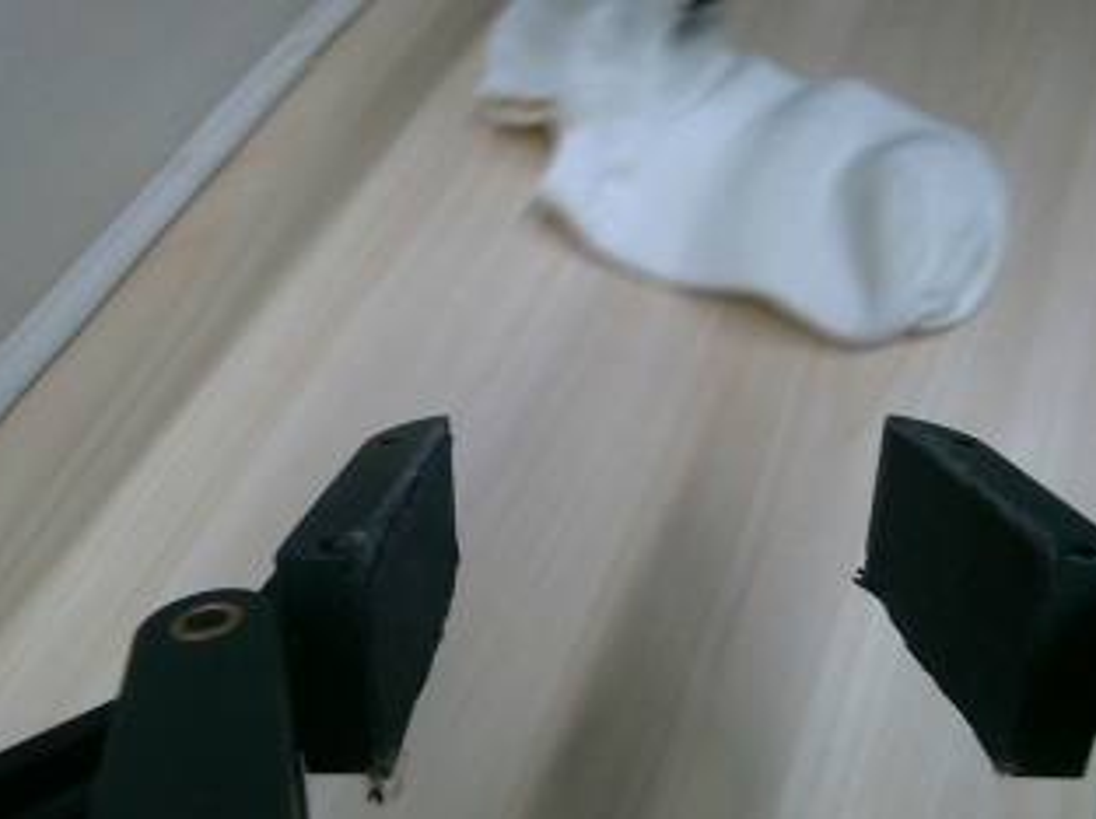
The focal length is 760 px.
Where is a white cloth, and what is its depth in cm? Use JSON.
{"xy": [765, 183], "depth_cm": 20.5}
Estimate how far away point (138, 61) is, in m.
0.18
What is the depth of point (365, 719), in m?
0.07
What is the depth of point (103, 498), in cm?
16.5
